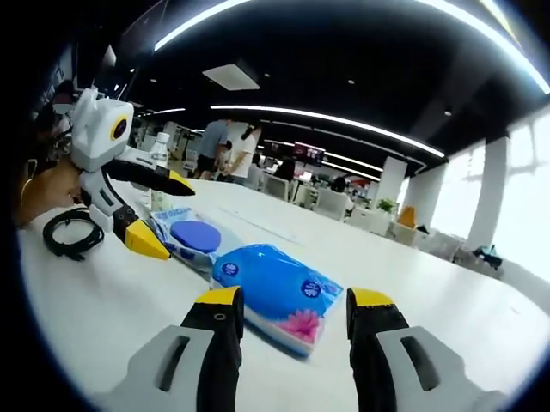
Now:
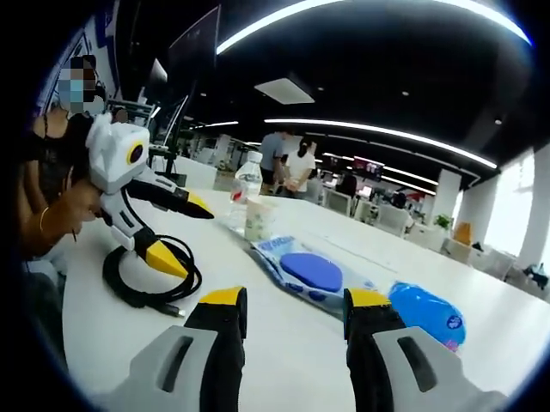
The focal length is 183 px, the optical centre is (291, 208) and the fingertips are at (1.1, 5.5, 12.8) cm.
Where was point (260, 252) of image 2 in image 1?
[155, 220]
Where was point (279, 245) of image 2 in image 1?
[175, 215]
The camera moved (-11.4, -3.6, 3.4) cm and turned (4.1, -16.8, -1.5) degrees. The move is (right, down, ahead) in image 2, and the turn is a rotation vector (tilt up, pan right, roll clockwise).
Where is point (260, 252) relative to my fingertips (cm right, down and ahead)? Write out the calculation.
Same point in image 1: (155, 220)
Lens distortion: too large to triangulate
Depth by eye ≈ 29.1 cm
Right of the camera ≈ -5.1 cm
Down from the camera ≈ 7.2 cm
From the fingertips = (right, down, depth) - fingertips = (-5.1, 7.2, 29.1) - (1.1, 5.5, 12.8) = (-6.2, 1.7, 16.3) cm
Would closing now pinch that exact spot? no
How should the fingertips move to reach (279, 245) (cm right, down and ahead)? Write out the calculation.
Same point in image 1: (175, 215)
Lens distortion: too large to triangulate
Depth by eye ≈ 33.6 cm
Right of the camera = (x - centre x) × depth / focal length = (279 - 291) × 33.6 / 183 = -2.2 cm
Down from the camera = (y - centre y) × depth / focal length = (245 - 208) × 33.6 / 183 = 6.8 cm
From the fingertips = (right, down, depth) - fingertips = (-2.2, 6.8, 33.6) - (1.1, 5.5, 12.8) = (-3.3, 1.3, 20.8) cm
Would closing now pinch that exact spot? no
